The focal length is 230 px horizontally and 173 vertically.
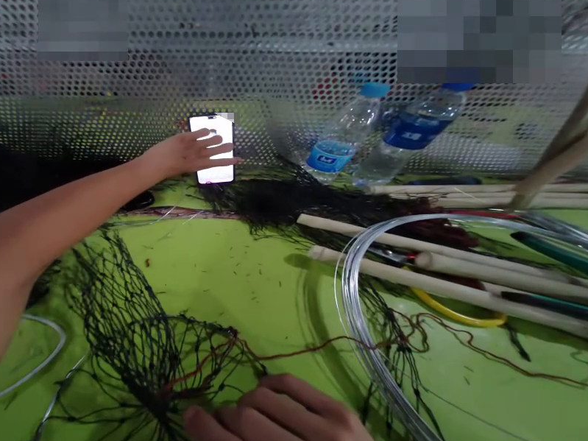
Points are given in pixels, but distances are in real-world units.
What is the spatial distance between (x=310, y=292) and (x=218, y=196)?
255 mm

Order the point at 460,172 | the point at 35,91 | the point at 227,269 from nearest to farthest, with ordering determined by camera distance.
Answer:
1. the point at 227,269
2. the point at 460,172
3. the point at 35,91

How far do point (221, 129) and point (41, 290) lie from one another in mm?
410

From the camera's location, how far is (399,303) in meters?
0.358

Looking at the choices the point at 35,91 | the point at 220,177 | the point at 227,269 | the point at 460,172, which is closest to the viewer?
the point at 227,269

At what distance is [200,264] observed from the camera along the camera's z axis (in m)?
0.307

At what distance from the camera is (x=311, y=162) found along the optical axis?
456 millimetres

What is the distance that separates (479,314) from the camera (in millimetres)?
386

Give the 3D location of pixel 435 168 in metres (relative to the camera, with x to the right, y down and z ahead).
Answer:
(0.287, -0.153, 0.668)

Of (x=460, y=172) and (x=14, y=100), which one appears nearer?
(x=460, y=172)

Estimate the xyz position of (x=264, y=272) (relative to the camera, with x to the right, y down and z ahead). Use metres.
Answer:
(-0.040, 0.094, 0.330)

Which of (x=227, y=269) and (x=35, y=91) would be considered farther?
(x=35, y=91)

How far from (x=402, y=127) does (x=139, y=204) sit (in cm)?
45.7

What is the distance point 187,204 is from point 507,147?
0.791m

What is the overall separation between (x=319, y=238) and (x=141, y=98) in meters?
1.322

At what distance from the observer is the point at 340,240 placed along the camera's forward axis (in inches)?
16.18

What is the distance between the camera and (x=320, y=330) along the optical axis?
29.3 cm

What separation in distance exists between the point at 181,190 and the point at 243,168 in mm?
163

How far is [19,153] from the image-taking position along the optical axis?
112.7 centimetres

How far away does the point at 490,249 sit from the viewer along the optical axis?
490 mm

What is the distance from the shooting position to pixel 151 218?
35.2cm

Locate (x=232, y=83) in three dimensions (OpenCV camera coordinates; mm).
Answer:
(-282, -866, 1082)

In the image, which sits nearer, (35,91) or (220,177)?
(220,177)
